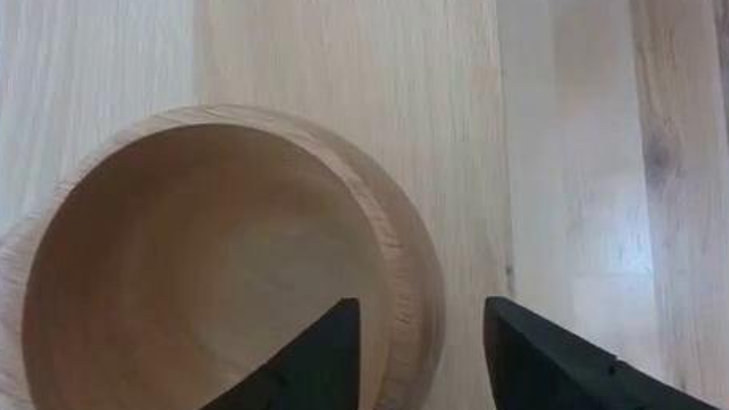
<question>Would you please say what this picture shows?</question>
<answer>An empty wooden bowl sits on a light wooden surface, with two dark gripper fingers reaching in from the bottom edge.</answer>
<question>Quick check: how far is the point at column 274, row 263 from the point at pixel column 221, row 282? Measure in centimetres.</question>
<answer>1.7 centimetres</answer>
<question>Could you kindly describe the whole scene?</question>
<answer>A round, empty wooden bowl rests on a pale wood surface on the left side of the view, seen from above. Two black gripper fingers come in from the bottom, one of them overlapping the bowl and the other to its right. On the right is more wood-toned surface with a soft, bright reflection.</answer>
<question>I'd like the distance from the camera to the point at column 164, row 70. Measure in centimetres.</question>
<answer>18.9 centimetres</answer>
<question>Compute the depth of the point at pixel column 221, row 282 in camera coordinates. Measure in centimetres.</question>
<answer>15.2 centimetres</answer>
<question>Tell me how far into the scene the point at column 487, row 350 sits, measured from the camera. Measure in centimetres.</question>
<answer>9.9 centimetres</answer>
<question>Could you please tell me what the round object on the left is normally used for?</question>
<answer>Holding food or small items.</answer>
